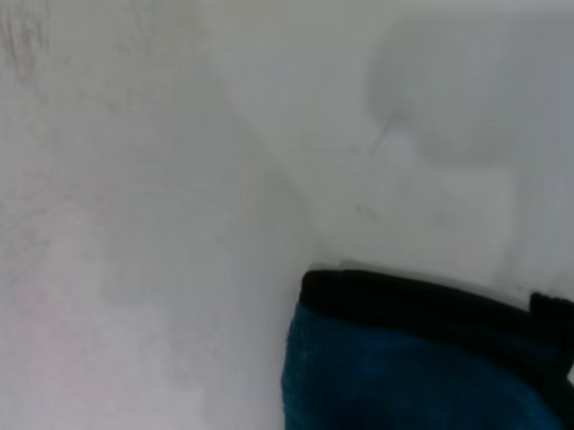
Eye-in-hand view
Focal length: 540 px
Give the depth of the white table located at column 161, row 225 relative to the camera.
179 millimeters.
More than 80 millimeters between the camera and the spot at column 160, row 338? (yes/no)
Yes.
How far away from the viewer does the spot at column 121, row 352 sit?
182 millimeters.
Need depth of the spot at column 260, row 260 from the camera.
181 millimeters.
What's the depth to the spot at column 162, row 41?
175 millimeters.
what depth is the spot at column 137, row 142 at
177 millimeters.
